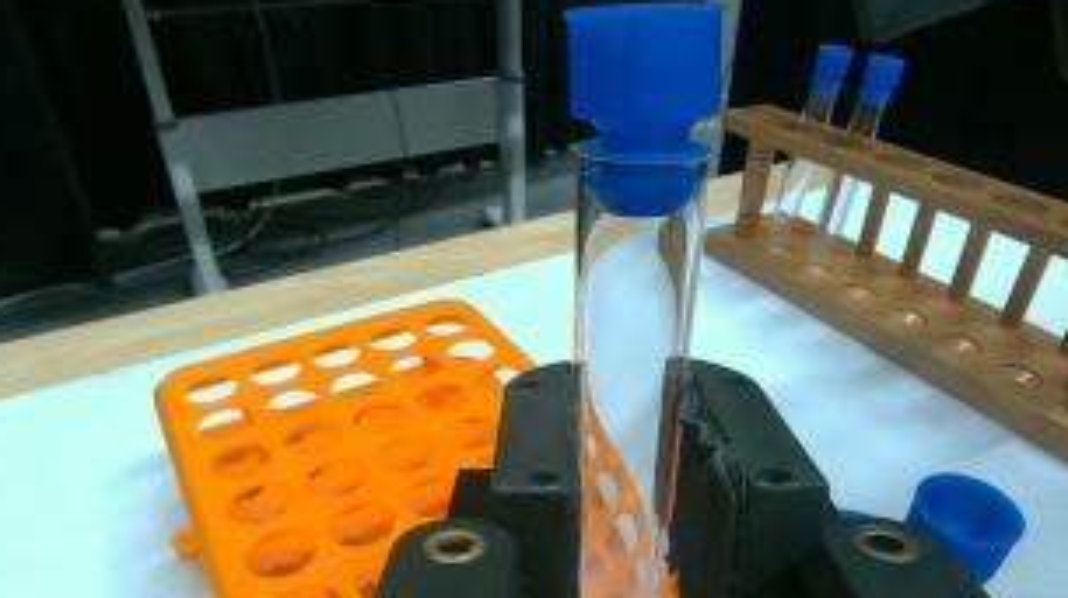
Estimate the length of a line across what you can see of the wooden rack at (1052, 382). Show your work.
Physical size ≈ 8.9 cm
Edges: (921, 373), (985, 180)
Size in the image = √((985 - 921)² + (373 - 180)²) = 203 px
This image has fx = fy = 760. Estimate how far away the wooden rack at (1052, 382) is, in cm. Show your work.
Distance from the camera = focal length × physical size / size in the image = 760 × 8.9 / 203 = 33.3 cm
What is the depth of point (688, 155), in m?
0.07
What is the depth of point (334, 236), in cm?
198.1
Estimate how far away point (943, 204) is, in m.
0.33
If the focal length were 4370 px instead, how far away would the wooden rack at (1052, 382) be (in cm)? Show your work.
Distance from the camera = focal length × physical size / size in the image = 4370 × 8.9 / 203 = 191.6 cm
